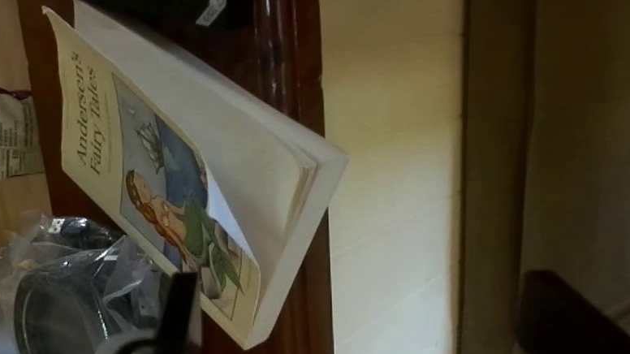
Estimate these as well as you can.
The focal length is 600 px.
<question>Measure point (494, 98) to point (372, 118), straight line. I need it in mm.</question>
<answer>about 161 mm</answer>
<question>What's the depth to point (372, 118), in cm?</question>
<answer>about 53.3 cm</answer>
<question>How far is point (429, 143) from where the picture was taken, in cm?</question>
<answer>about 61.2 cm</answer>
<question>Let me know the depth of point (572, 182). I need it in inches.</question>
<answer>about 22.8 in</answer>
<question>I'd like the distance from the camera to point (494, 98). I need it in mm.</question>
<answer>about 626 mm</answer>
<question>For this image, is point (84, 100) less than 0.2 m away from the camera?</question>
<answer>no</answer>
